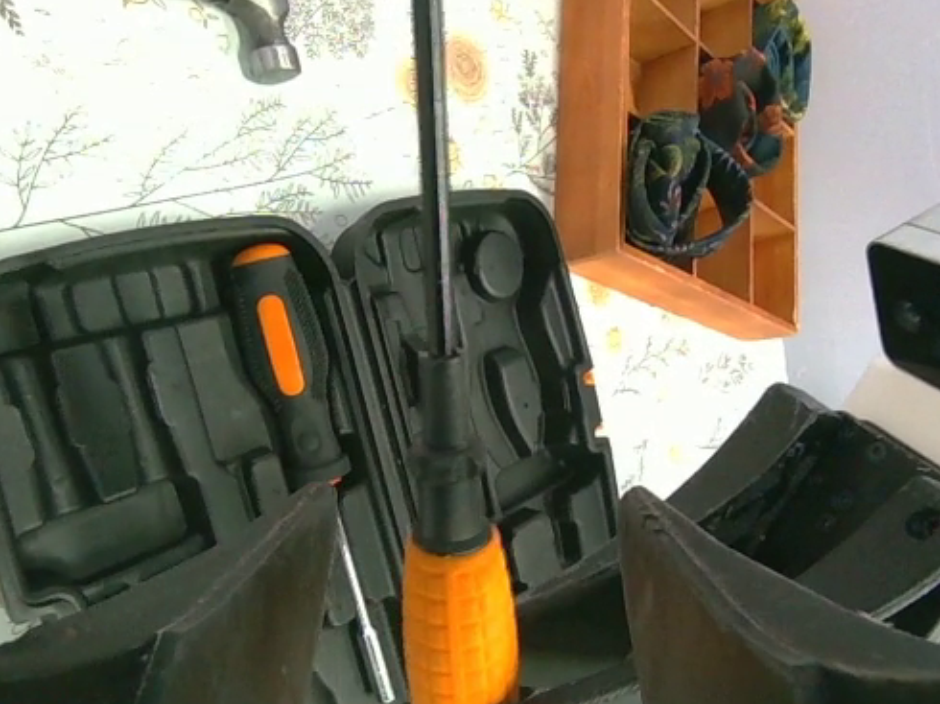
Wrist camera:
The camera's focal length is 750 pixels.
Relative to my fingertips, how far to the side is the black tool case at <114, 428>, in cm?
left 12.1
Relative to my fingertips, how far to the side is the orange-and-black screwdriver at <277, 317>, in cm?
left 7.7
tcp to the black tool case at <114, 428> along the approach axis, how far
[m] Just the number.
0.070
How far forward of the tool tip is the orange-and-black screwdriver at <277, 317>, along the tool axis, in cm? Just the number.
12.5
